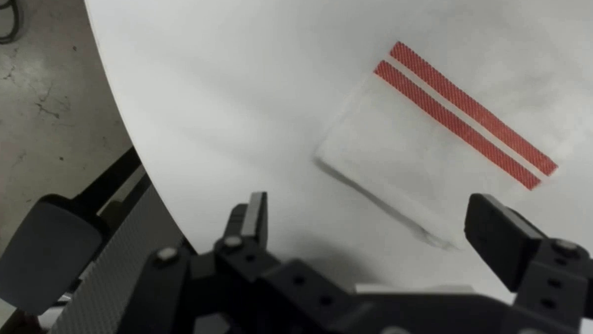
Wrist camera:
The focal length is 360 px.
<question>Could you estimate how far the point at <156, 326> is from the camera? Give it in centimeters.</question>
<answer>Around 8.2 centimeters.</answer>
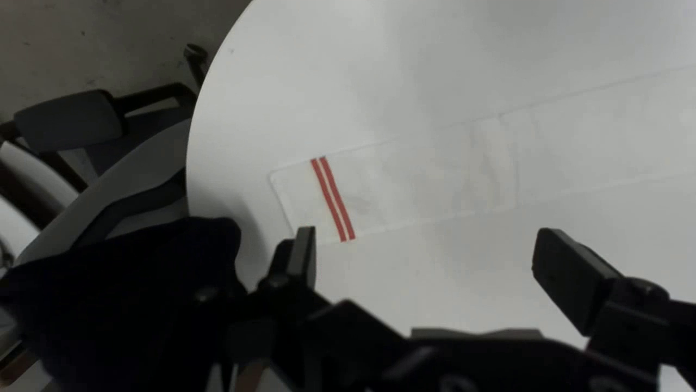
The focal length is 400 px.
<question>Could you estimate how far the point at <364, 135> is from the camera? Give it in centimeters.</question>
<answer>Around 56.5 centimeters.</answer>
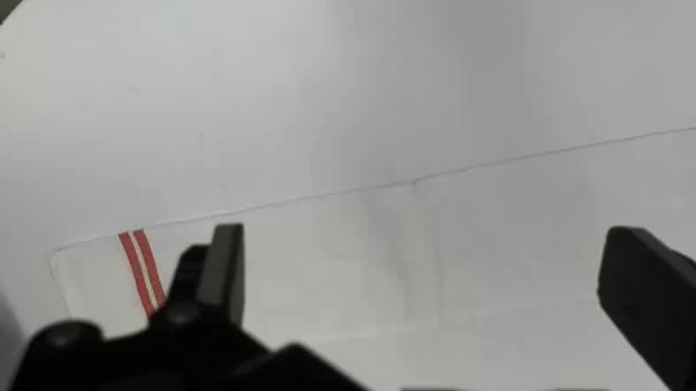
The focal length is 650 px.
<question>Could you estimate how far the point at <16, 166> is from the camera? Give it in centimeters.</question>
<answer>Around 56.1 centimeters.</answer>
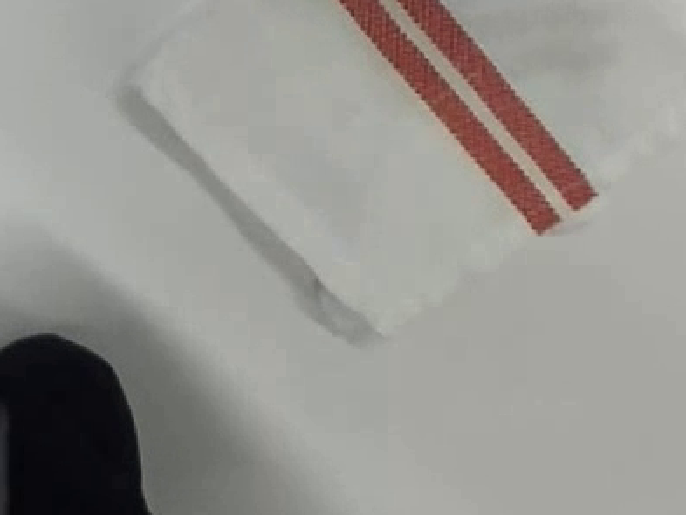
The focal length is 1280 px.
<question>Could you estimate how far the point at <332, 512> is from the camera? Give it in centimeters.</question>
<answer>Around 54.1 centimeters.</answer>
